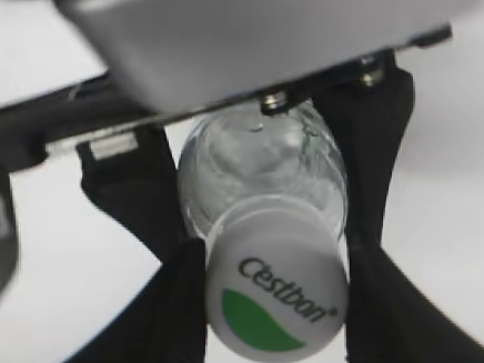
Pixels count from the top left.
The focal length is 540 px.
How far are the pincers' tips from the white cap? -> 0.7 cm
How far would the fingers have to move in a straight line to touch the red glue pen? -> I don't see any red glue pen in this image.
